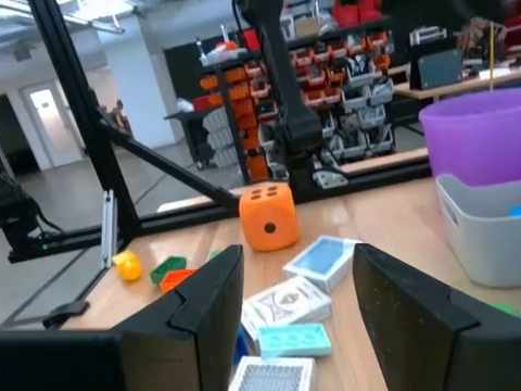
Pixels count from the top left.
Q: By how much, and which way, is the green brick seen at x=176, y=262 off to the side of the gripper?
A. right: 140 mm
B. left: 140 mm
A: B. left: 140 mm
Q: Estimate the distance between the camera and the smaller blue brick seen at x=296, y=340.
A. 646 mm
B. 321 mm
A: B. 321 mm
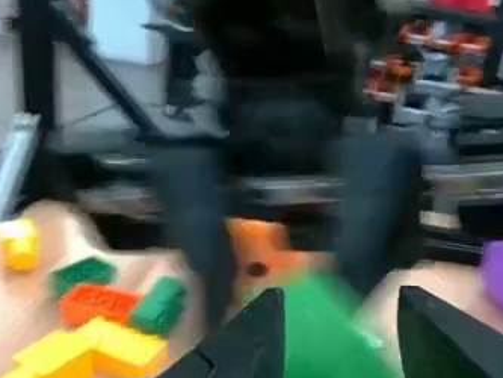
Q: By how much, and which way, is the green brick seen at x=154, y=318 off to the side of the gripper?
A. right: 119 mm
B. left: 119 mm
A: B. left: 119 mm
Q: Estimate the distance between the camera and the green brick seen at x=154, y=318.
A. 554 mm
B. 381 mm
A: B. 381 mm
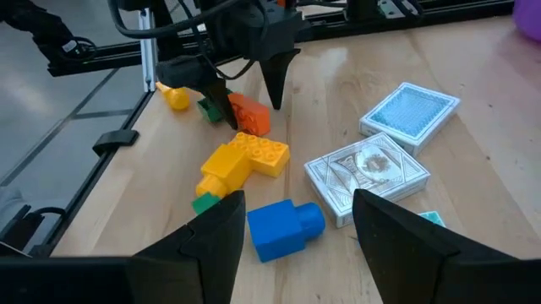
Q: By how much, and which way, is the yellow brick seen at x=267, y=152 off to the side of the gripper?
A: Left: 16 mm.
Q: Estimate the distance between the camera and the yellow brick seen at x=267, y=152.
A. 176 mm
B. 68 mm
C. 109 mm
D. 282 mm
A: D. 282 mm
